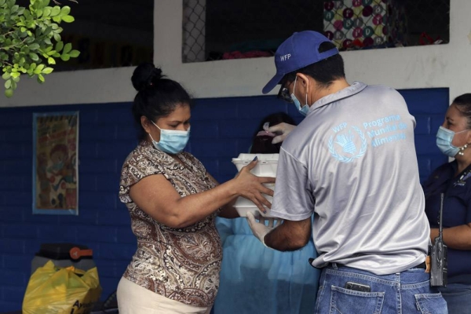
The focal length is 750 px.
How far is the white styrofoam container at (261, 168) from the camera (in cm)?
314.1
